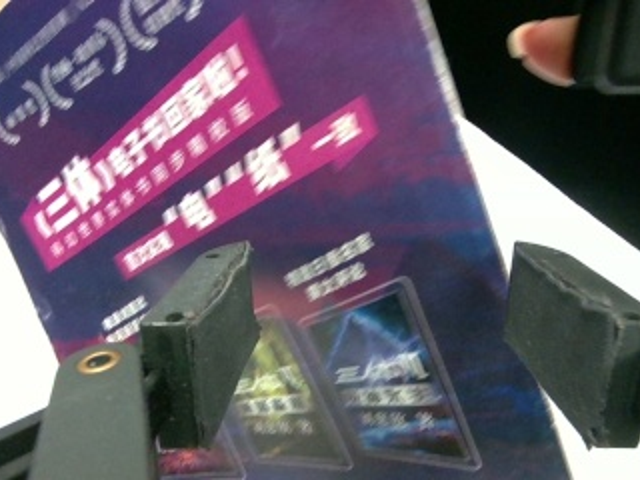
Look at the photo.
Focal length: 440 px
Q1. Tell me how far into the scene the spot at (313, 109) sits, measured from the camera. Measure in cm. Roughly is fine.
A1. 11

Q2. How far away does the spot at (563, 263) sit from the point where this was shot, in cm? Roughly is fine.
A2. 8

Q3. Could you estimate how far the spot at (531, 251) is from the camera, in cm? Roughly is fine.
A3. 9

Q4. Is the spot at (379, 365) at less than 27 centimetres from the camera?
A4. Yes.

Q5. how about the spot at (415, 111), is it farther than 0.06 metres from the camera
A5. Yes.

